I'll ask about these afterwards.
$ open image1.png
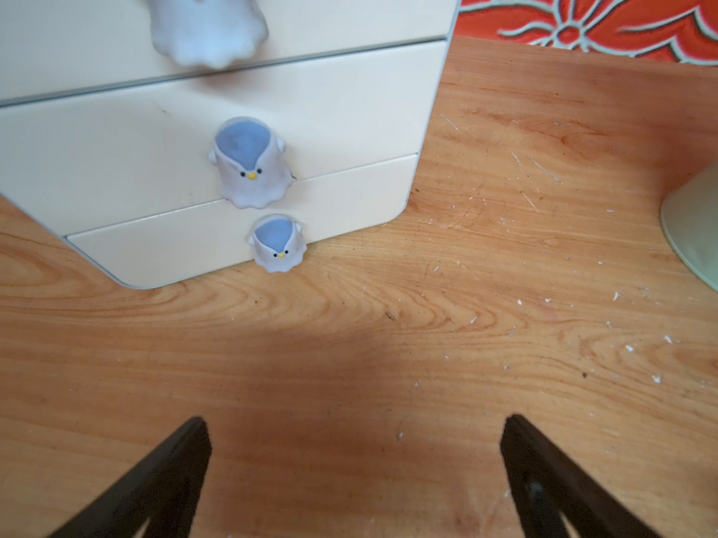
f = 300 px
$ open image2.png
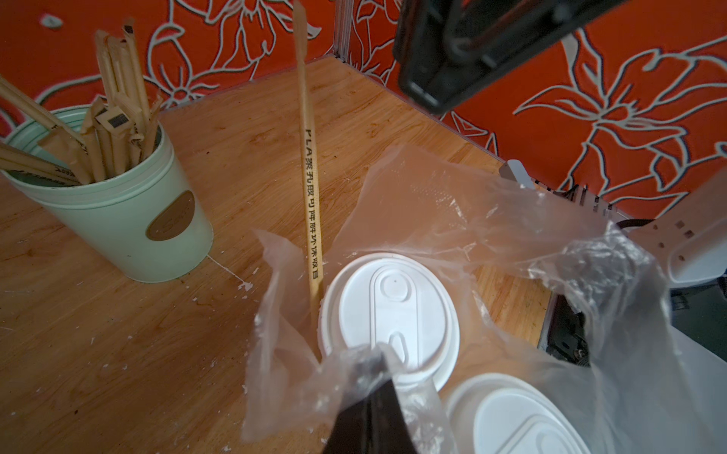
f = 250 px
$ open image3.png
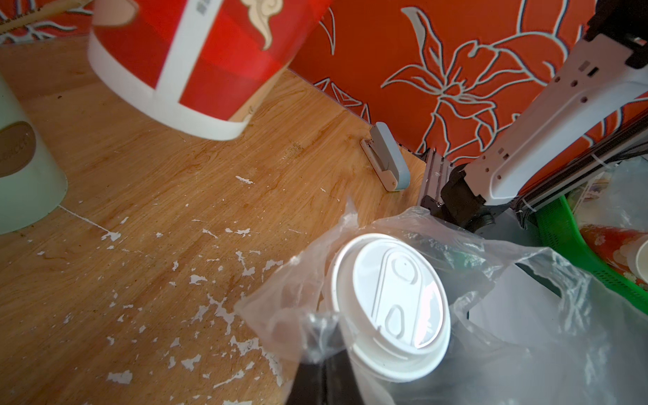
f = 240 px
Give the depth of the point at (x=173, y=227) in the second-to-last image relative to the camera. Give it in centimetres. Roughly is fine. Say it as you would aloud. twenty-seven centimetres
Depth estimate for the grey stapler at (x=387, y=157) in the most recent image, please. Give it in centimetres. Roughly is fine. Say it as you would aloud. fifty-one centimetres
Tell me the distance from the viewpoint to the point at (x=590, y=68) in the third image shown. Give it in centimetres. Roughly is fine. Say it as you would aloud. twenty-five centimetres
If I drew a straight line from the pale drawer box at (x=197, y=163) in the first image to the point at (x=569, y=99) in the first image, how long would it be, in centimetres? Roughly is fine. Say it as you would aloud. thirty-four centimetres
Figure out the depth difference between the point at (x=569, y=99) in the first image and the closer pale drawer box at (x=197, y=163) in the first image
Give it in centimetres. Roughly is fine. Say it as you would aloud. seventeen centimetres
